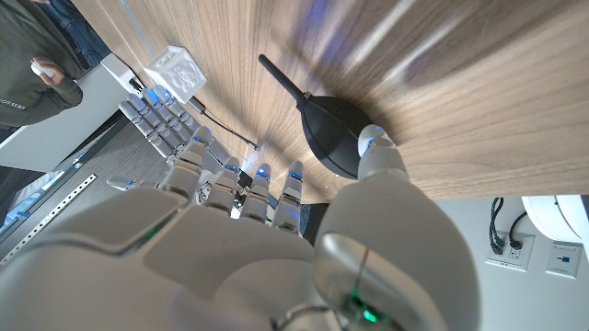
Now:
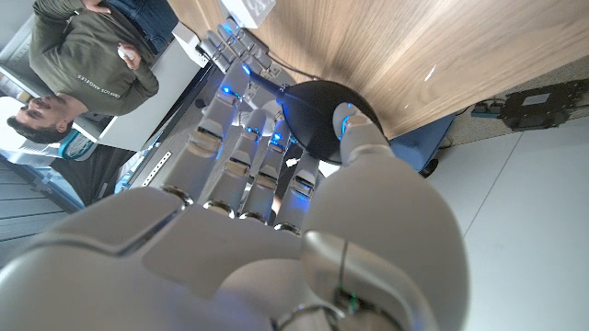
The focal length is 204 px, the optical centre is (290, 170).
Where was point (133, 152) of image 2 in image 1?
[41, 173]
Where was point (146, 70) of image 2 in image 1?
[70, 84]
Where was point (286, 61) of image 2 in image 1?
[223, 122]
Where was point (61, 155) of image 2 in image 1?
out of view
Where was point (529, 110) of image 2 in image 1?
hidden
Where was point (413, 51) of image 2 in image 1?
hidden
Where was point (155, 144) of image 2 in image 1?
[76, 165]
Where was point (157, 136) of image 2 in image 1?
[80, 156]
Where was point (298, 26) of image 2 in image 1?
[230, 103]
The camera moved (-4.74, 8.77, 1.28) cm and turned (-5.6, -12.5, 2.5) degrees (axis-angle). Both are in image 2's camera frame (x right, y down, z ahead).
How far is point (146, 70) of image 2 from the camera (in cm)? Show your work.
Match in image 1: (70, 84)
Lens distortion: small, but non-square pixels can throw off triangulation
Depth: about 140.5 cm
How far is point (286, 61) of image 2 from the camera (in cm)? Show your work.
Match in image 1: (223, 122)
Lens distortion: small, but non-square pixels can throw off triangulation
Depth: about 48.0 cm
